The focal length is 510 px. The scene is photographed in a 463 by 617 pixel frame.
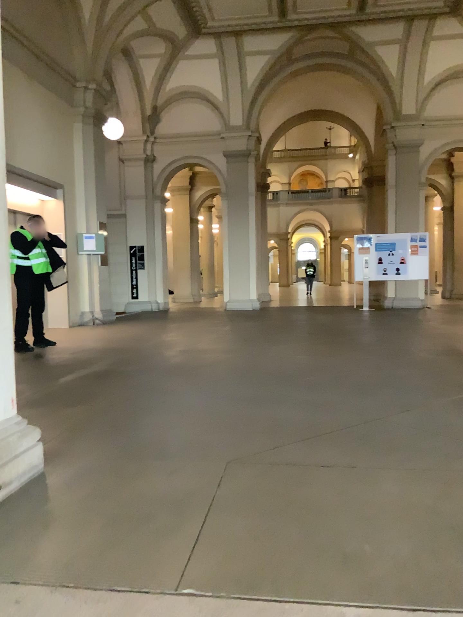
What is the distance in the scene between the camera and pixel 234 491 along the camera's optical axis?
207 centimetres

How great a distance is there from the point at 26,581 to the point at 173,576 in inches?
16.8

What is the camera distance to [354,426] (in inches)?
116

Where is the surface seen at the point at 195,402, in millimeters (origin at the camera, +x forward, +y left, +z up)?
(3525, 242, -693)

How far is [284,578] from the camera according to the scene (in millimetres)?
1478

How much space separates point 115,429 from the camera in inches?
116

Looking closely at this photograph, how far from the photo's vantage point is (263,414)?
3.22 meters

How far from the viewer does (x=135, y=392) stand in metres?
3.82

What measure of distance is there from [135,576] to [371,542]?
0.76 m

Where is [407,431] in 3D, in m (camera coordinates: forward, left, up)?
(2.82, -0.97, -0.71)

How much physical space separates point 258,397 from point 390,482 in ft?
5.20

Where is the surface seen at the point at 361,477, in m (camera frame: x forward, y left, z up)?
(2.20, -0.56, -0.75)

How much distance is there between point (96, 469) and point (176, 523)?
0.65 m

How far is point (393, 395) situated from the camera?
366 centimetres

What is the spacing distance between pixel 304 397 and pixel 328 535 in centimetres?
194

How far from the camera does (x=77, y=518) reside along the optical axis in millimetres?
1861

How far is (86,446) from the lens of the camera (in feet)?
8.65
